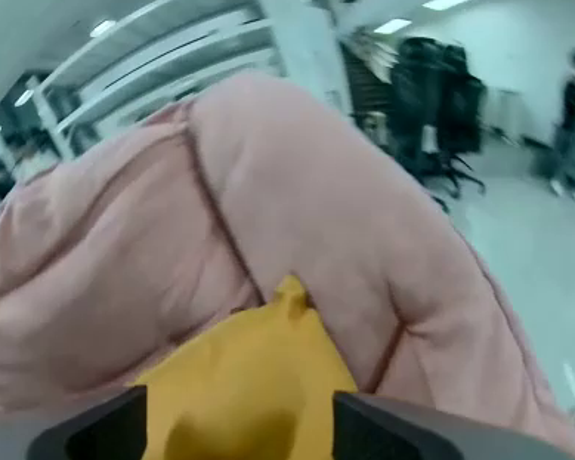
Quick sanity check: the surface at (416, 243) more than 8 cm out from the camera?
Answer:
Yes
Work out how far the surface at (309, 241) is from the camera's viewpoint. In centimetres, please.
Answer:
Roughly 19.3 cm
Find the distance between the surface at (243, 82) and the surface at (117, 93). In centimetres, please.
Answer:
Roughly 196.9 cm
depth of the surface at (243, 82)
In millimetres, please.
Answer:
Roughly 232 mm
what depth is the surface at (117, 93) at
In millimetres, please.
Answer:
Roughly 1407 mm
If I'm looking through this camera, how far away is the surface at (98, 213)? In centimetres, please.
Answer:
Roughly 15.1 cm
